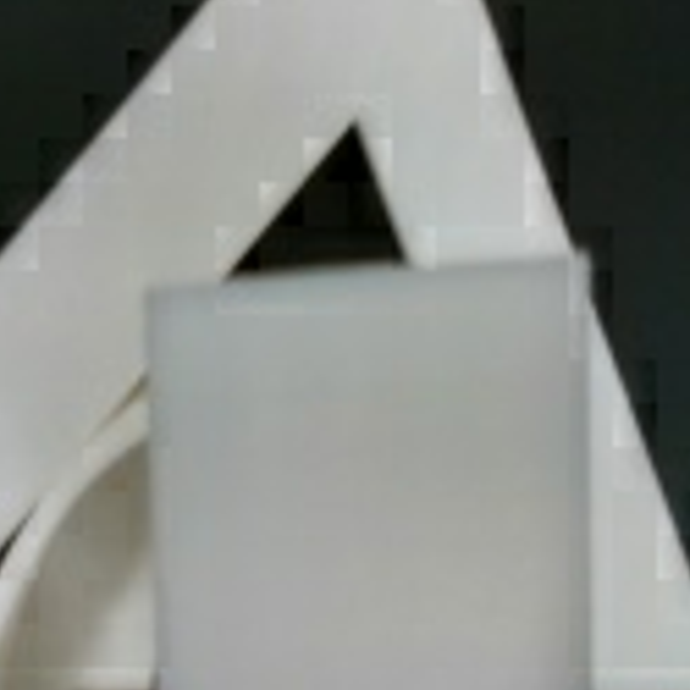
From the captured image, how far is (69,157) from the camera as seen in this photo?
0.158 metres

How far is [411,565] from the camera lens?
7.8 centimetres

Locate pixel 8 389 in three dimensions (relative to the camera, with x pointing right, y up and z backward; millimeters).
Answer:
(-51, -4, -130)

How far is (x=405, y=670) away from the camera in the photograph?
78 mm

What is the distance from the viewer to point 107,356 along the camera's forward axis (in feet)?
0.428

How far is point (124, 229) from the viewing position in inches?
5.08

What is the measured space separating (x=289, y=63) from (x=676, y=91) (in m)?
0.075

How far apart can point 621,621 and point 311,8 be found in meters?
0.070

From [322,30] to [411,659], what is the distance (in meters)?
0.066

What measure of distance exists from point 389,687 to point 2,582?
0.078 m

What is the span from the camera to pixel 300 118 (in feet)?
0.423

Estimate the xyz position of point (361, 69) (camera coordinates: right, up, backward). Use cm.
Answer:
(0.2, 2.3, -12.9)

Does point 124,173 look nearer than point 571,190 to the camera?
Yes

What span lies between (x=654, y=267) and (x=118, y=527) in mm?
100

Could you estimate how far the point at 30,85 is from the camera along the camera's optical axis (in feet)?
0.513

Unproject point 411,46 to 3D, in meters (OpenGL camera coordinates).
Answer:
(0.010, 0.025, -0.129)

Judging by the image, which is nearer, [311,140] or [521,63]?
[311,140]

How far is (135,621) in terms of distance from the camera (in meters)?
0.156

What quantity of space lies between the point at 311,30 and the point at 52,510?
57 mm

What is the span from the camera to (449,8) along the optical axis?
128 mm

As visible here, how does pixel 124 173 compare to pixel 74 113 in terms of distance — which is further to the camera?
pixel 74 113
